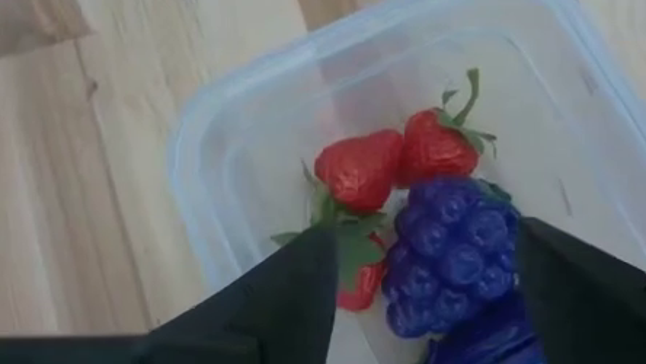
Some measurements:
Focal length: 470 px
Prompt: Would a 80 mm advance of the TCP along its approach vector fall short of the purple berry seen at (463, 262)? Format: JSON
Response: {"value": false}

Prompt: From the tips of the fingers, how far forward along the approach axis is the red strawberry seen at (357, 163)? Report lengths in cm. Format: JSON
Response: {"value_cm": 6.1}

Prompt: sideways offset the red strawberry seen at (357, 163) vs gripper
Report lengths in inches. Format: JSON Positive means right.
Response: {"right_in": -0.8}

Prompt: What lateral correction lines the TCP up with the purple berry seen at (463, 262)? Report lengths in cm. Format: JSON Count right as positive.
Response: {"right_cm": 1.5}

